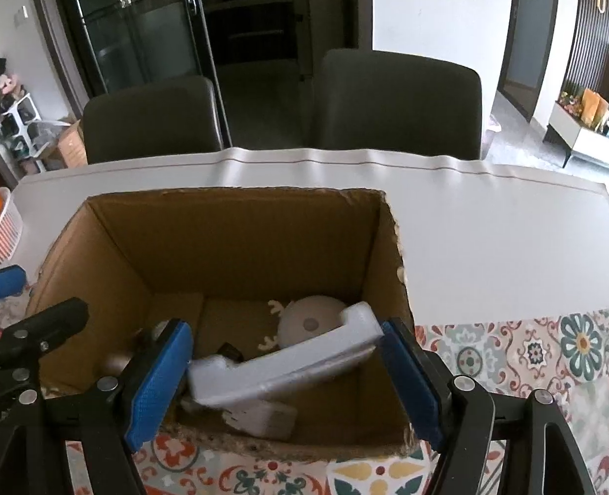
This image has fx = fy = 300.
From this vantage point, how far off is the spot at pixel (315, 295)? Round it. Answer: around 28 cm
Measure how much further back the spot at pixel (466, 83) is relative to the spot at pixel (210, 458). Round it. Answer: around 30 cm
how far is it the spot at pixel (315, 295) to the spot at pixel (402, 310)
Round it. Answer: around 15 cm
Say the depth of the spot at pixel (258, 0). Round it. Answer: around 214 cm
